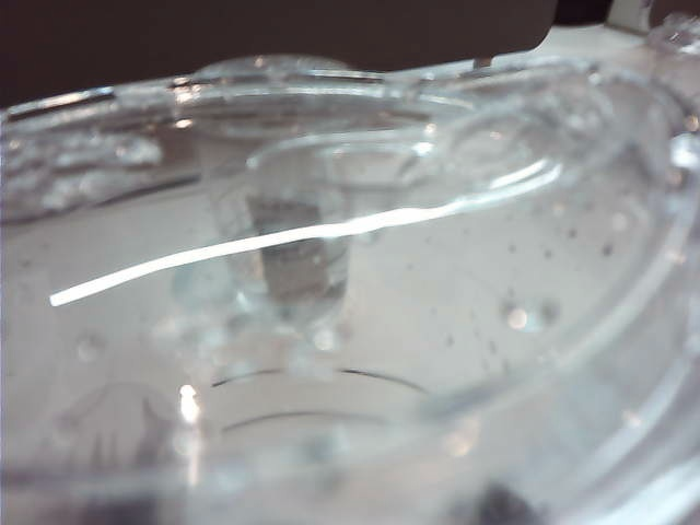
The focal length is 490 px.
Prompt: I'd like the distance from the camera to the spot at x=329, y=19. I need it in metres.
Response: About 0.525 m.

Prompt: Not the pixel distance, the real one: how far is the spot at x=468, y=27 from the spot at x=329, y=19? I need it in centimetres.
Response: About 19.0 cm.

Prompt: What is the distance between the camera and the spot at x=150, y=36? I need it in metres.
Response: About 0.457 m.

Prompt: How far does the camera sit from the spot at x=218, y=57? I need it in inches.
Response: About 19.6 in.

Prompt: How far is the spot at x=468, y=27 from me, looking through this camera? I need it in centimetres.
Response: About 61.2 cm.

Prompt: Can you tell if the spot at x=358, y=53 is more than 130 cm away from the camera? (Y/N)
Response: N.

